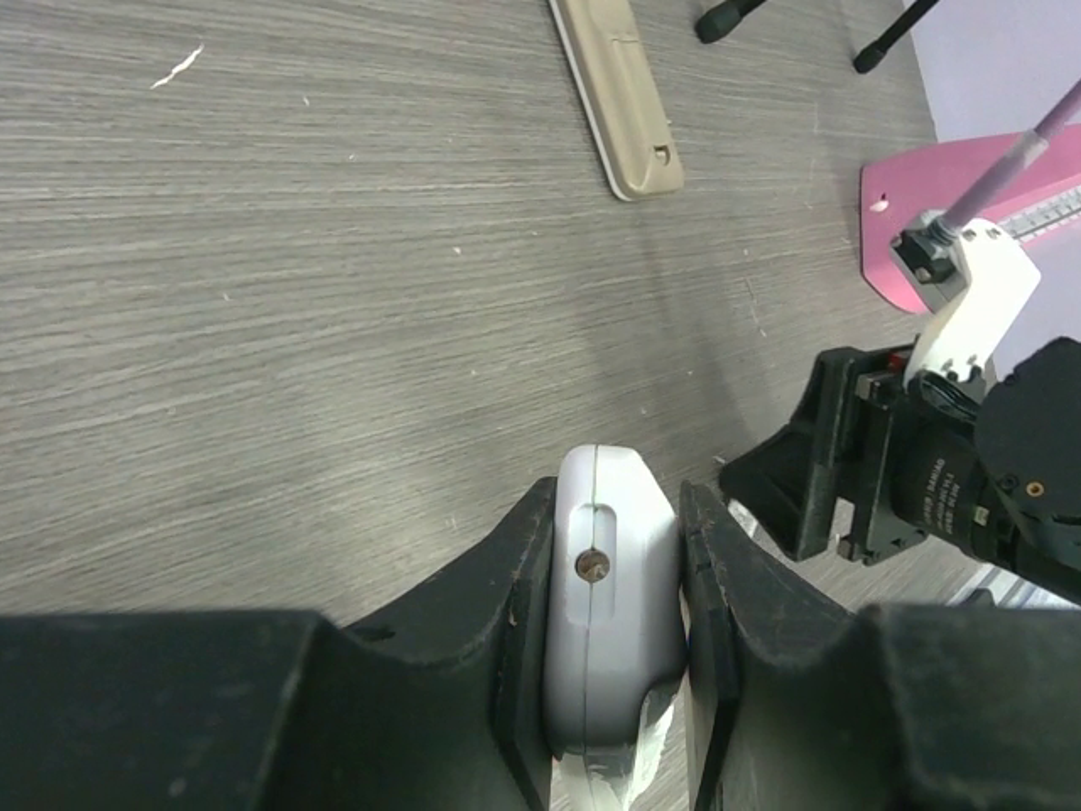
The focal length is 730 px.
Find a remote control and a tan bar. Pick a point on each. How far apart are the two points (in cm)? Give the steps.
Remote control: pixel (605, 609), depth ≈ 10.3 cm
Tan bar: pixel (617, 97), depth ≈ 36.8 cm
Difference across the image ≈ 18.5 cm
Depth difference = 36.8 - 10.3 = 26.5 cm
Total distance = √(difference across the image² + depth difference²) = √(18.5² + 26.5²) = 32.3 cm
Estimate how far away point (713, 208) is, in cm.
44.2
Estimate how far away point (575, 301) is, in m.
0.353
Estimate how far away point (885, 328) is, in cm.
57.3
